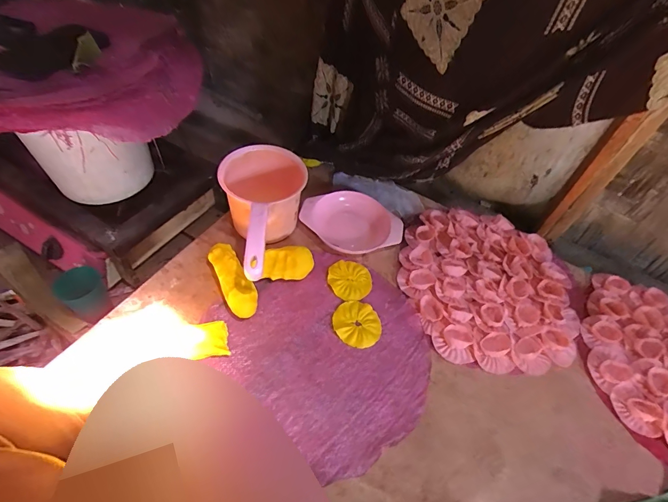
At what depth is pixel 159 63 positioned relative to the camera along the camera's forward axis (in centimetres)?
61.6

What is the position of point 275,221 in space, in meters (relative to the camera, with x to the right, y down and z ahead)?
(-0.100, -0.049, 0.623)

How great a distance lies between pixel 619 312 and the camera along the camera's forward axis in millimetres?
642

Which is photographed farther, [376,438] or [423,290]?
[423,290]

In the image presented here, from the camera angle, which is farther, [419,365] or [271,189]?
[271,189]

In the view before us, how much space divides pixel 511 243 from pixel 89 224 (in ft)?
2.709

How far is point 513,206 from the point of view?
0.861 m

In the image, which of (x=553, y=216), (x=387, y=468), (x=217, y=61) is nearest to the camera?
(x=387, y=468)

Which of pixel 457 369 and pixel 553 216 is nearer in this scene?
pixel 457 369

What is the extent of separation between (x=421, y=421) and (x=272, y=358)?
8.94 inches

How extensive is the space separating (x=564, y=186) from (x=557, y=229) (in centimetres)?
9.2

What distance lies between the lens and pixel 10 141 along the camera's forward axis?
826 mm

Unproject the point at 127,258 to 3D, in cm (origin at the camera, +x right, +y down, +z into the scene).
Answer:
(-42.3, 1.6, 75.6)

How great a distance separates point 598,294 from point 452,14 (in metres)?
0.542

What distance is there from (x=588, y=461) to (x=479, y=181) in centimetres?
57.9

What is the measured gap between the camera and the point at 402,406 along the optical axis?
0.523m

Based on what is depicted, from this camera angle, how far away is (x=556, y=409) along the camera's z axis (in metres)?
0.536

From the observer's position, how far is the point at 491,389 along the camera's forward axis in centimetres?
55.0

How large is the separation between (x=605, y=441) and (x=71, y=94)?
914 mm

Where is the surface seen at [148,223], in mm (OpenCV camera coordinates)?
(-368, -54, 732)

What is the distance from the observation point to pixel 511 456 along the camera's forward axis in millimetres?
496

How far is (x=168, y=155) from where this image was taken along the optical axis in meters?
0.913

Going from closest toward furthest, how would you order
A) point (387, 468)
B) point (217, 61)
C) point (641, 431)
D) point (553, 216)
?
1. point (387, 468)
2. point (641, 431)
3. point (553, 216)
4. point (217, 61)
